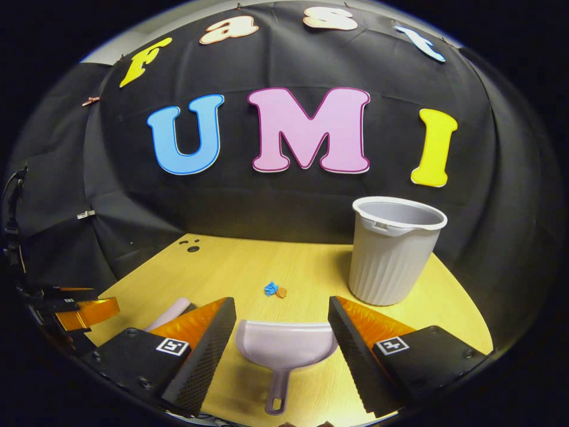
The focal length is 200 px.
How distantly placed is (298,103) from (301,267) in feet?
1.828

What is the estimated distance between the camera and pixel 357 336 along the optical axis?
0.078 meters

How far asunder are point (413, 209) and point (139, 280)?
831 millimetres

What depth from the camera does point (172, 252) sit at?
0.617 metres

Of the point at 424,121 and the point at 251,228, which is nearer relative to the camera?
the point at 424,121

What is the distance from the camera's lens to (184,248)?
0.652 m

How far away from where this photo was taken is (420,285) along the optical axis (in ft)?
1.357

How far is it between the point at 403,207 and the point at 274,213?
403 mm

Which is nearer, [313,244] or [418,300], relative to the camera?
[418,300]

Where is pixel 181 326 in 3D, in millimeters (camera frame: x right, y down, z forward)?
(-63, 78, 83)

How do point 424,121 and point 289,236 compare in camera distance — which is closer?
point 424,121

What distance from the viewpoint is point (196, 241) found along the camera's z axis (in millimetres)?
723

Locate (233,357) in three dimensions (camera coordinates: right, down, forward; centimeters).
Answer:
(-9.6, 30.8, 24.8)

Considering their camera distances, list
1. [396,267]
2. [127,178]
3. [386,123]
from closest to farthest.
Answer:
[396,267], [386,123], [127,178]

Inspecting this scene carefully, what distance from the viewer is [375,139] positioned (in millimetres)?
461

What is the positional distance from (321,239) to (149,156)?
750 mm

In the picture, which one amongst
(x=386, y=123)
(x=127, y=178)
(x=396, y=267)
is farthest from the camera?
(x=127, y=178)

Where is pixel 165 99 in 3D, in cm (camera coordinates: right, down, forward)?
(-42.8, -47.3, 45.8)

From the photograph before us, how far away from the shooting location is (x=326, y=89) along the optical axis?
416 mm

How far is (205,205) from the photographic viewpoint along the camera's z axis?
655mm

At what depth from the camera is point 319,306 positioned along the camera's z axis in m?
0.407

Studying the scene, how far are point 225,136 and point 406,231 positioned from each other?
1.822ft

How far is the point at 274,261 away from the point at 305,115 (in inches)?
20.36
